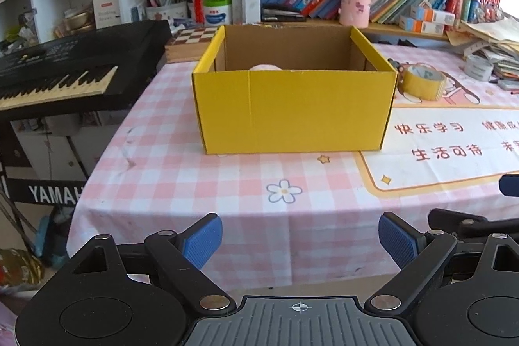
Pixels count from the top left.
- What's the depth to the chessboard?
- About 60.0cm.
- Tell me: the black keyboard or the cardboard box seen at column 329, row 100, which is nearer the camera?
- The cardboard box is closer to the camera.
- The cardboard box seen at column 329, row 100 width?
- I'd say 23.4cm.
